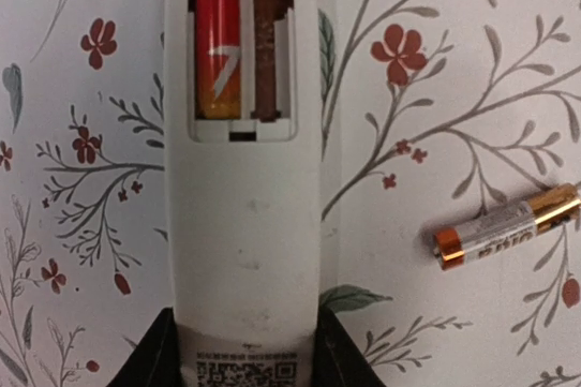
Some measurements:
The vertical direction in the picture that takes the QR code label to the gold battery located at 511,224 is up.
Carrying the QR code label to the gold battery located at 511,224 means a horizontal move to the right in the frame.
The vertical direction in the picture that takes the QR code label to the red battery located at 219,24 is up.
If the red battery located at 219,24 were picked up and set down at the gold battery located at 511,224, it would have traveled across the image to the right.
